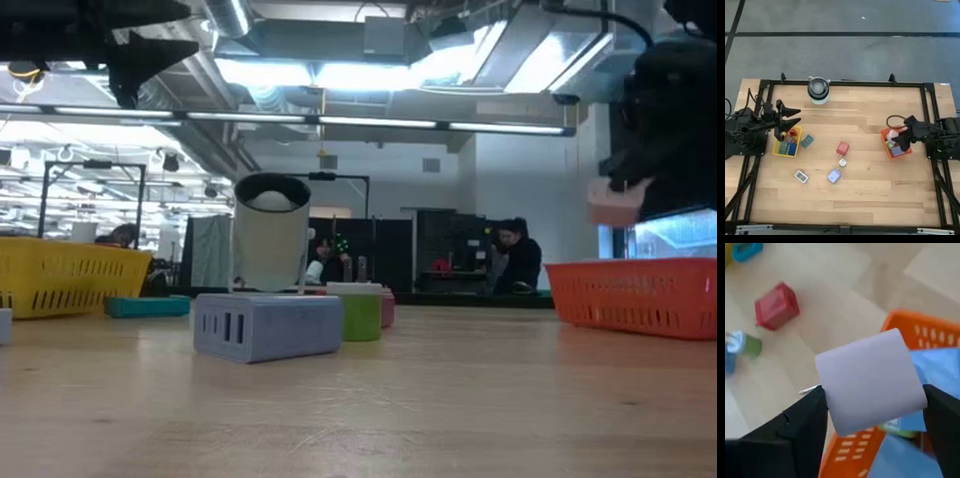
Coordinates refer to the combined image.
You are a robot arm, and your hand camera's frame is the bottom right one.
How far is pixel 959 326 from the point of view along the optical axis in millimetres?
147

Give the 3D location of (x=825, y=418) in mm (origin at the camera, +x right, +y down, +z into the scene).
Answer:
(-7, 25, 94)

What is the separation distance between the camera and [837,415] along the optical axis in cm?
9.8

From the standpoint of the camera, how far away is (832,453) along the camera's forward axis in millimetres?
164

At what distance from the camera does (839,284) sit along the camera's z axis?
285 millimetres

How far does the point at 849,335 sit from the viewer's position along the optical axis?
0.845 ft

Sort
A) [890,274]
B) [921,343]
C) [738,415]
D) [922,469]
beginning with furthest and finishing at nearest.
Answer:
[738,415] → [890,274] → [921,343] → [922,469]

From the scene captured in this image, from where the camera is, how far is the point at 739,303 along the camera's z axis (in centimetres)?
39.5

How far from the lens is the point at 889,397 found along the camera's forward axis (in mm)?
96

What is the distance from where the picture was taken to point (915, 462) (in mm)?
151

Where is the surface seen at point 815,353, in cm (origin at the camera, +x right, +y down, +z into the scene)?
(-3.3, -0.8, 27.7)

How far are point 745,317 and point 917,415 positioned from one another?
0.333 meters

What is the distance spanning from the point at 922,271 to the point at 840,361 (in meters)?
0.182

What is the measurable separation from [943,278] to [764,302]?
0.237 metres

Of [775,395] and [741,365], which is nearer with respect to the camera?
[775,395]

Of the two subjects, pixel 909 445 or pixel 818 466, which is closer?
pixel 818 466

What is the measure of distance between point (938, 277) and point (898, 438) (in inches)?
6.59

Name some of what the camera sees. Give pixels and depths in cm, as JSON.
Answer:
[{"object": "pale pink block", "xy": [871, 381], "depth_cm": 9.8}]
